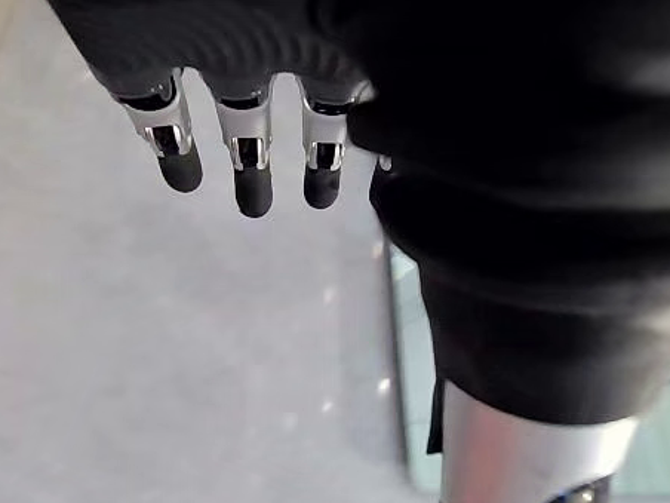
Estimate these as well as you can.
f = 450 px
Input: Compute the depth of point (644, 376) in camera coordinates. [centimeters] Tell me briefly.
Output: The range from the camera to point (644, 376) is 6.4 cm.
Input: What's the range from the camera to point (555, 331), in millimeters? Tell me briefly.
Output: Seen from the camera, point (555, 331) lies at a depth of 62 mm.
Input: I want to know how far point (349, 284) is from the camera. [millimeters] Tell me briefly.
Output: From where the picture was taken, point (349, 284) is about 363 mm away.
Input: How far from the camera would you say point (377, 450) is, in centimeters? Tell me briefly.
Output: The camera sees point (377, 450) at a depth of 30.6 cm.
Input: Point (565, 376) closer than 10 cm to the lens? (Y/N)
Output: Y
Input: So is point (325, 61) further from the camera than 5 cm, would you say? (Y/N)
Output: Y
